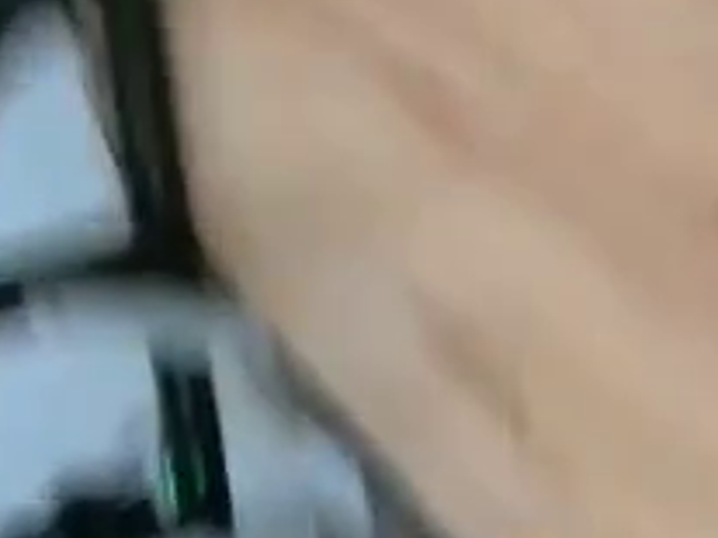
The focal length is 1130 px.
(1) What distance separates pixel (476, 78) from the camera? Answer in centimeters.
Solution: 40.7 centimeters
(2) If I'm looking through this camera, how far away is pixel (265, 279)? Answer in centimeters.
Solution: 67.2 centimeters
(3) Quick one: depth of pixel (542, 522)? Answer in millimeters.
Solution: 452 millimeters
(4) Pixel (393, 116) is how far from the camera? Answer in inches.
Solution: 18.6 inches
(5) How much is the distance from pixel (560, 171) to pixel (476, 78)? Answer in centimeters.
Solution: 5.1 centimeters
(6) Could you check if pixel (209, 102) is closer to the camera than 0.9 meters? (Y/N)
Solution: Y
